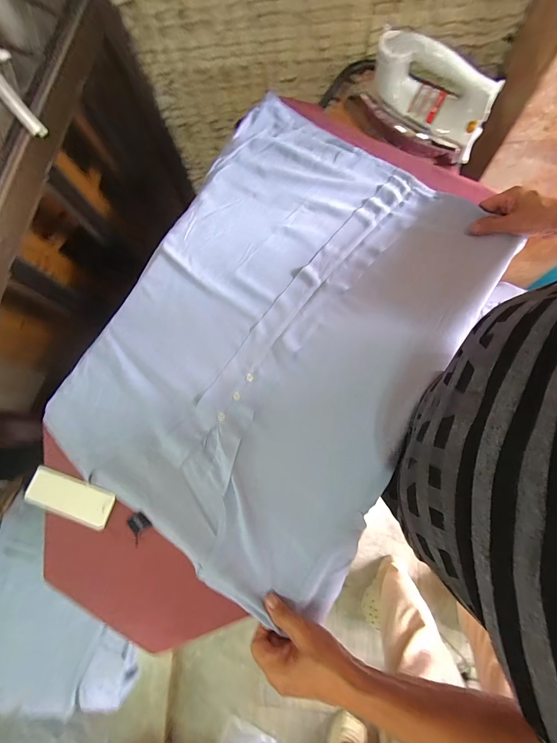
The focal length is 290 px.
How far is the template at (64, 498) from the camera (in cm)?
41.0
